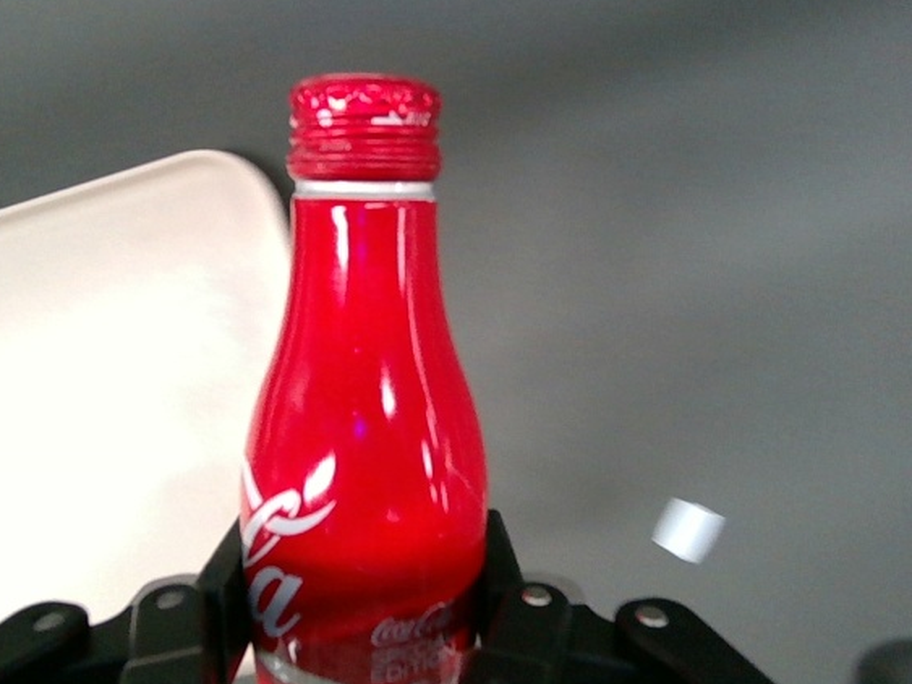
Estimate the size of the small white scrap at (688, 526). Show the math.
True size ~ 2.9 cm
Opposite edges: (675, 555), (699, 506)
Size in the image = sqrt((699 - 675)**2 + (555 - 506)**2) = 55 px
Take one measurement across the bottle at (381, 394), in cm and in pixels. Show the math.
True size ~ 3.7 cm
Opposite edges: (261, 394), (468, 394)
Size in the image = 468 - 261 = 207 px
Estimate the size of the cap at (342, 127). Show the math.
True size ~ 2.4 cm
Opposite edges: (292, 127), (436, 127)
Size in the image = 436 - 292 = 144 px
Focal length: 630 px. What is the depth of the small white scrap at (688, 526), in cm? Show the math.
Depth = focal length * true size / size in the image = 630 * 2.9 / 55 = 33.2 cm
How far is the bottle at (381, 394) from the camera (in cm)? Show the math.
Depth = focal length * true size / size in the image = 630 * 3.7 / 207 = 11.3 cm
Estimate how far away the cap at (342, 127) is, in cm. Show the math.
Depth = focal length * true size / size in the image = 630 * 2.4 / 144 = 10.5 cm
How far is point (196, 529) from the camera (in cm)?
31.8
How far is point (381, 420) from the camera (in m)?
0.104
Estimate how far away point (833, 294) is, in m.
0.295
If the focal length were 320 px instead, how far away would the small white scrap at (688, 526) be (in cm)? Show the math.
Depth = focal length * true size / size in the image = 320 * 2.9 / 55 = 16.9 cm
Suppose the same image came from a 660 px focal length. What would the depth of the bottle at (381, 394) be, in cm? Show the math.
Depth = focal length * true size / size in the image = 660 * 3.7 / 207 = 11.8 cm
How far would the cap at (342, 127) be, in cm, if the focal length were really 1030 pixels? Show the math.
Depth = focal length * true size / size in the image = 1030 * 2.4 / 144 = 17.2 cm
